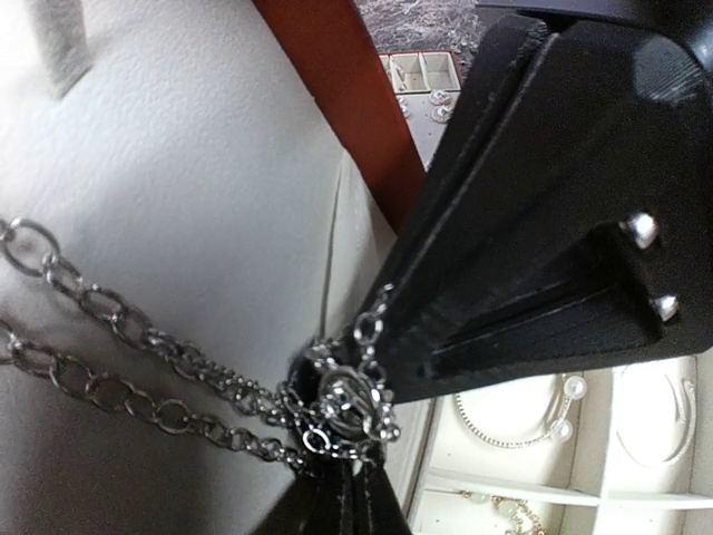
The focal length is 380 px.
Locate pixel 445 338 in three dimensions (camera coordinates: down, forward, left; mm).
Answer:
(12, 62, -17)

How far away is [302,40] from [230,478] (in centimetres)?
9.8

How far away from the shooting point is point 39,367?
0.040 meters

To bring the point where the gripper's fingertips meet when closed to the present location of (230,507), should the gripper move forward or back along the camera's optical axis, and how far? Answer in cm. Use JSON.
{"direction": "back", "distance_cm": 2.3}

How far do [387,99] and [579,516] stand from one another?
7.02 inches

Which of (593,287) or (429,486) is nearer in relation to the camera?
(593,287)

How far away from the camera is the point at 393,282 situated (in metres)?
0.070

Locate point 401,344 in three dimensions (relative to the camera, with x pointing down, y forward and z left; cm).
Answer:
(1.3, 6.5, -0.9)

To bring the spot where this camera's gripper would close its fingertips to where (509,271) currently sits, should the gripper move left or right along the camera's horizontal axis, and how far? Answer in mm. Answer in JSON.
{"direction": "right", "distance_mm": 19}

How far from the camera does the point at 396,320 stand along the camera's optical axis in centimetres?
6.6

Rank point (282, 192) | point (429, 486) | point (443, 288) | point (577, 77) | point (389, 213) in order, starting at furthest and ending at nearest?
point (429, 486) → point (389, 213) → point (282, 192) → point (443, 288) → point (577, 77)

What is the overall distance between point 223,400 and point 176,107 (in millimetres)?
55

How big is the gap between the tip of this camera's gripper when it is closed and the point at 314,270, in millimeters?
55

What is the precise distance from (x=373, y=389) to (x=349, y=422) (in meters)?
0.011

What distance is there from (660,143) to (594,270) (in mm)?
47

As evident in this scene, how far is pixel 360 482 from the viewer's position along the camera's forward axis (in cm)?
7.7

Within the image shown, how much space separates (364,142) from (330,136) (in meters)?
0.010

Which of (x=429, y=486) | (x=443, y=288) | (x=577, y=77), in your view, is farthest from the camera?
(x=429, y=486)

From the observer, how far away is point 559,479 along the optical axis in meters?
0.144

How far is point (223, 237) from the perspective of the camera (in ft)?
0.230

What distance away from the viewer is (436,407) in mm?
166

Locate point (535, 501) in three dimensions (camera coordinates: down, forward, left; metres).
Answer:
(0.107, 0.139, -0.087)

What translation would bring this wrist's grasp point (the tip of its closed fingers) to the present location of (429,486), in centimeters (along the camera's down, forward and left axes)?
(4.5, 6.0, -3.5)

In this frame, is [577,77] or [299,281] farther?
[299,281]

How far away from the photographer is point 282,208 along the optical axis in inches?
3.32

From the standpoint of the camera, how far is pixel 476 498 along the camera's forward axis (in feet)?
0.478

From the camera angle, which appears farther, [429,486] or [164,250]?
[429,486]
